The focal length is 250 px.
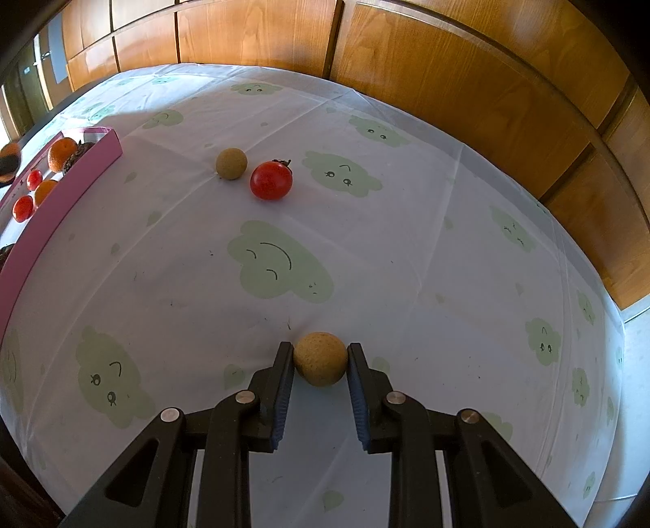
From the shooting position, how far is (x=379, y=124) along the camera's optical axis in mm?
233

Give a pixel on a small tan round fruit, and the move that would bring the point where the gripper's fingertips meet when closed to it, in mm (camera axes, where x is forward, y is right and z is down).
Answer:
(320, 358), offset (-26, -1, -5)

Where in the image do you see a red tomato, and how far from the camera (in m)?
(271,180), 0.148 m

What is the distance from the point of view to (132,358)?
0.340 ft

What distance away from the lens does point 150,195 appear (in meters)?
0.15

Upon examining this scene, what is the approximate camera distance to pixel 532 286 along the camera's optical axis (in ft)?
0.58

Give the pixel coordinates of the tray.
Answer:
(61, 203)

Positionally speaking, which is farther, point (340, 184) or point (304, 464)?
point (340, 184)

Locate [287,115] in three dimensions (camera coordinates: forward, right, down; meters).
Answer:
(0.213, -0.033, -0.174)

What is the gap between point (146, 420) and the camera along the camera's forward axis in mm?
92

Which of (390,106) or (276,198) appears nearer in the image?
(276,198)

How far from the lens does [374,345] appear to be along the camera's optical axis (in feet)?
0.43

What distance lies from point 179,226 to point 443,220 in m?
0.20

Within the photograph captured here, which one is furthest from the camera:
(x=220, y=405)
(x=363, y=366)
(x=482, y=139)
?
(x=482, y=139)

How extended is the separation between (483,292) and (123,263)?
9.95 inches

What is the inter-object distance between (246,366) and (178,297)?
55mm

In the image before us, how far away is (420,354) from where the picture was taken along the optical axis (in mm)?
134

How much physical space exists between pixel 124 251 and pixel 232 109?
0.19 metres

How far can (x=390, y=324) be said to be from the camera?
13.8 cm

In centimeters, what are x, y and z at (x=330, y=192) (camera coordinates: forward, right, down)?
(17.4, 0.8, -6.7)
